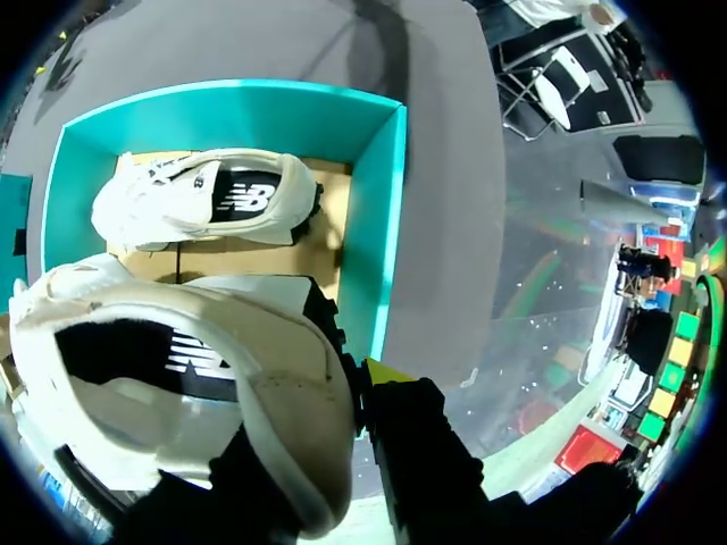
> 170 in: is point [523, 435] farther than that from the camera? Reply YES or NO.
NO.
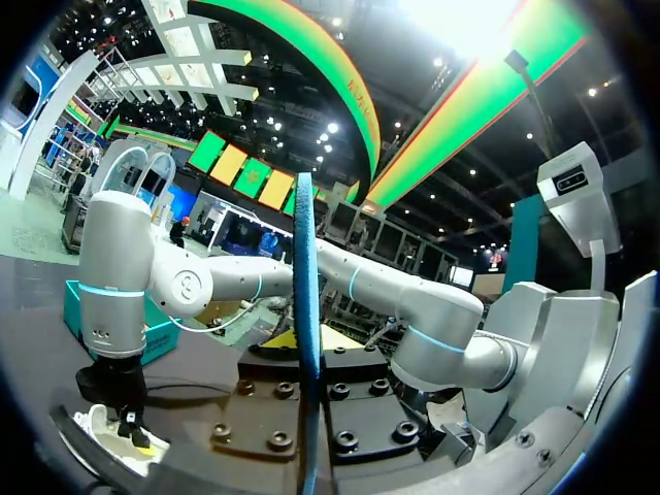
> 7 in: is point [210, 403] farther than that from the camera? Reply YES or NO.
YES.
